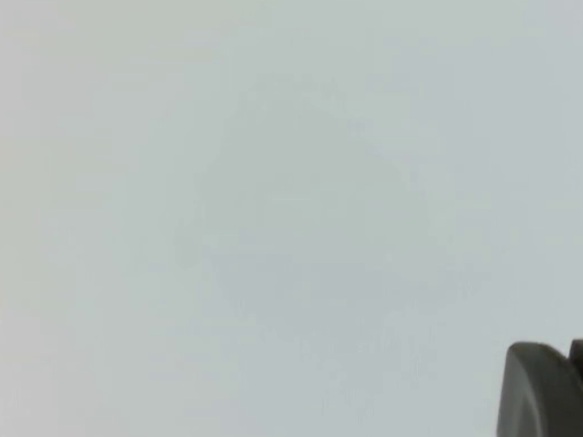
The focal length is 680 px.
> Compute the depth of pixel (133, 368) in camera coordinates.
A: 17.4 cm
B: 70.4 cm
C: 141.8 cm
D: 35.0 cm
D: 35.0 cm
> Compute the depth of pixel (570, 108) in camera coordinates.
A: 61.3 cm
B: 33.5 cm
B: 33.5 cm
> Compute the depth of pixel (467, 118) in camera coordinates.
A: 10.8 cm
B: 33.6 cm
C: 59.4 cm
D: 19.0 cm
B: 33.6 cm
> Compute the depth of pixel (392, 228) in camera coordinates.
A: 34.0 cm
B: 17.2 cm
A: 34.0 cm
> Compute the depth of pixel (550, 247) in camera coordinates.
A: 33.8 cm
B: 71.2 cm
A: 33.8 cm
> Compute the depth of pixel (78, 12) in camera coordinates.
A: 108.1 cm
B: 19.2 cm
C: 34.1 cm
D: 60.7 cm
C: 34.1 cm
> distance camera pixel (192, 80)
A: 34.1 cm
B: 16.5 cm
A: 34.1 cm
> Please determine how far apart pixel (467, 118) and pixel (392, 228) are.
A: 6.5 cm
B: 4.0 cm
A: 6.5 cm
